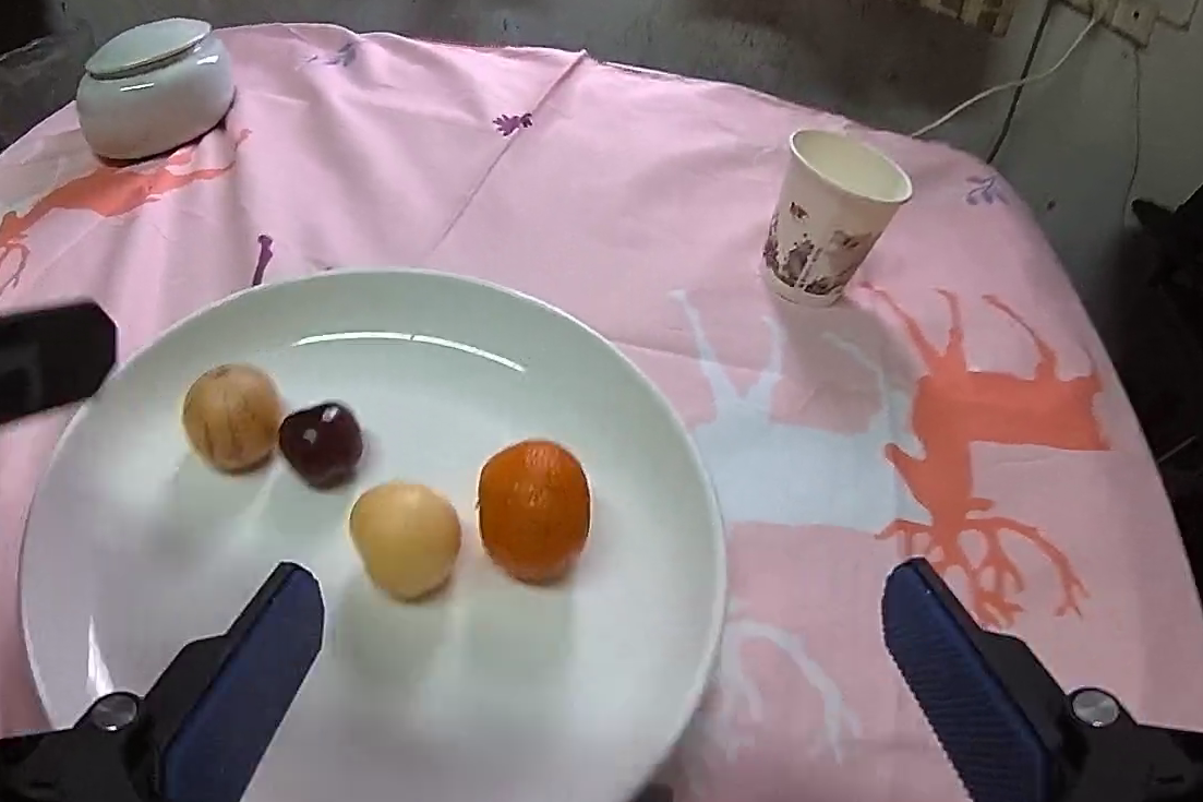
Would a person facing the camera see the paper cup to the left of the bright orange dimpled tangerine at <533, 493>?

Yes.

Which way could the bright orange dimpled tangerine at <533, 493> slide in the image and risk hitting the paper cup, right or left?

Right.

Would the bright orange dimpled tangerine at <533, 493> need a longer hook than the paper cup to pull it in to the camera?

No.

If rows were numbered upward starting from the bottom edge, which of the paper cup or the bright orange dimpled tangerine at <533, 493> would be in a lower-numbered row?

The bright orange dimpled tangerine.

